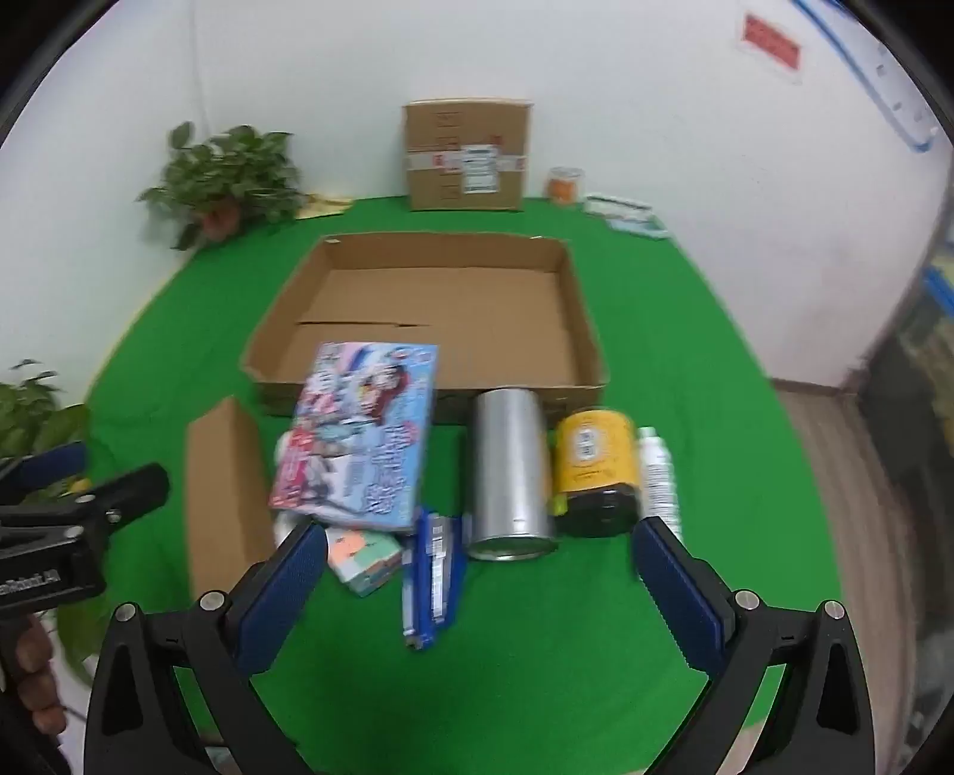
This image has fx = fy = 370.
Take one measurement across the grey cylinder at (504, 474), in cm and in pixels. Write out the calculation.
Real size ≈ 7.4 cm
Endpoints: (473, 474), (550, 474)
Size in pixels = 550 - 473 = 77 px
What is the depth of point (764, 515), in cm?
38.2
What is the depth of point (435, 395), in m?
0.414
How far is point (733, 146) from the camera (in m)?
0.675
